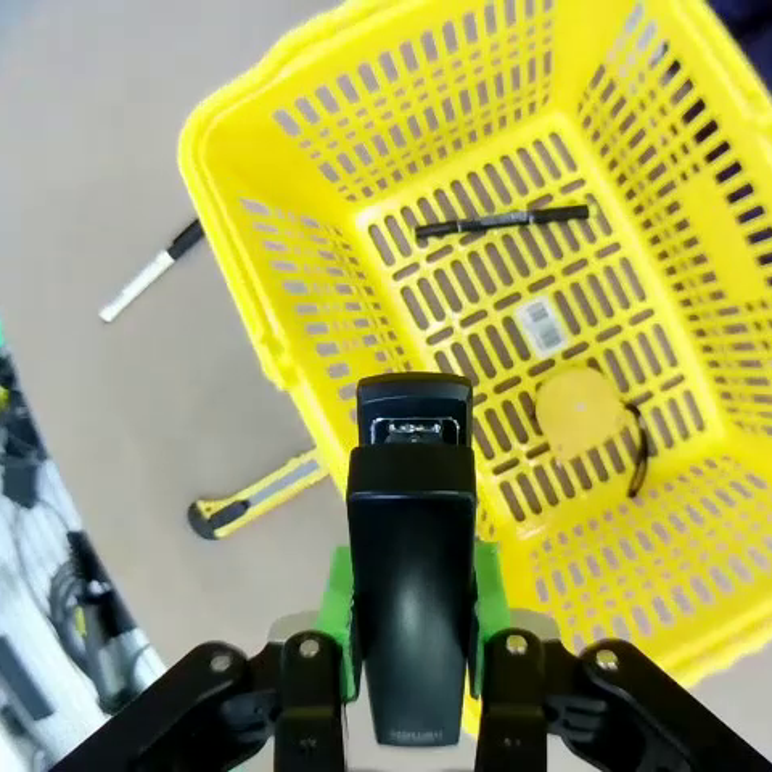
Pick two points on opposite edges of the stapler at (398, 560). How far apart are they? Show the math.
Real span ≈ 2.5 cm
Edge pixels: (353, 561), (474, 559)
Span in pixels = √((474 - 353)² + (561 - 559)²) = 121 px
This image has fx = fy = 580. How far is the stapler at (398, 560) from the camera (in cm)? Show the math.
Depth = focal length · real span / span in pixels = 580 · 2.5 / 121 = 12.0 cm
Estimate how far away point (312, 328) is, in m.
0.279
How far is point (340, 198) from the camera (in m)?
0.385
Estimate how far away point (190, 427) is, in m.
0.462
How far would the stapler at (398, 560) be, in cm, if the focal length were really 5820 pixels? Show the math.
Depth = focal length · real span / span in pixels = 5820 · 2.5 / 121 = 120.2 cm
